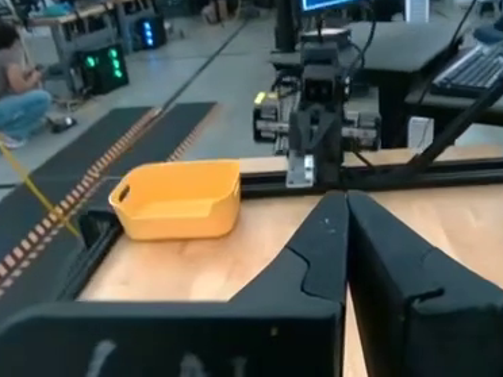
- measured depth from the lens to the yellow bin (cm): 81
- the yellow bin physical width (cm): 21
